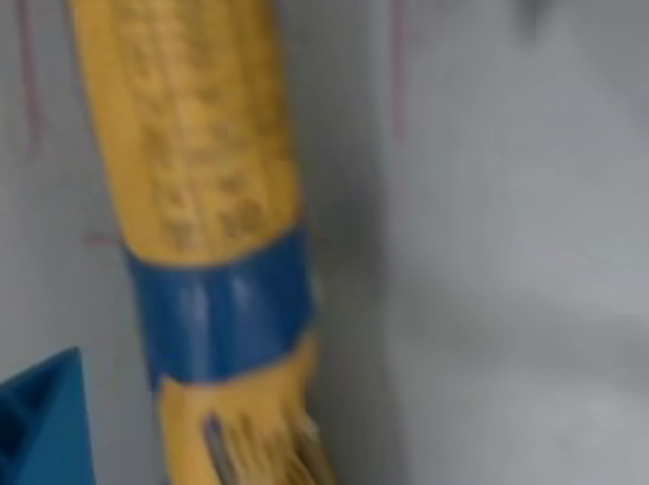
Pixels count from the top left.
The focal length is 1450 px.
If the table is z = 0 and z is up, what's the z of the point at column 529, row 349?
Its height is 0.0 in.
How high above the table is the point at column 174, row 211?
It's 1.4 in up.
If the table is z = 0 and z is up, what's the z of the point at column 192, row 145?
It's 1.4 in up.
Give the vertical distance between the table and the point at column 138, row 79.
It's 1.3 in up.
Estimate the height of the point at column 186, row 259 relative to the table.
It's 1.4 in up.
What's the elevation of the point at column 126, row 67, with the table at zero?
It's 1.3 in up.
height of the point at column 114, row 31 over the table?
Its height is 1.3 in.
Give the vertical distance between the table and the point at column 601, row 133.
It's 0.0 in up.
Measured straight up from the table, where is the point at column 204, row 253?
It's 1.4 in up.
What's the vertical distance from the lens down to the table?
The camera is at 10.2 in.
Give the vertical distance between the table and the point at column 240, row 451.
It's 1.3 in up.
